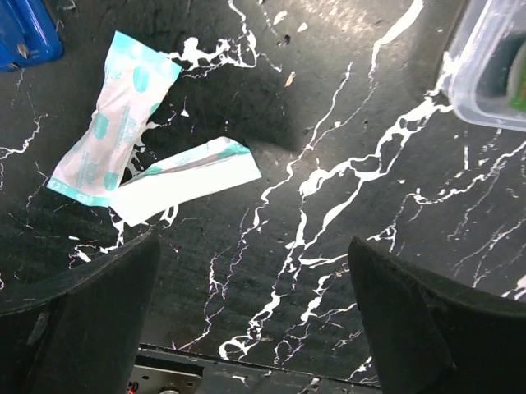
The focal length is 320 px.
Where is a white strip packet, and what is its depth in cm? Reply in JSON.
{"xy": [186, 180], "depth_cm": 17.8}
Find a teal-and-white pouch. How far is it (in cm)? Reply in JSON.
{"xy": [115, 115], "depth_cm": 15.2}
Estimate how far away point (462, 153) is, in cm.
19.5
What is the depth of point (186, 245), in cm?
21.2
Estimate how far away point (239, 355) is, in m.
0.283
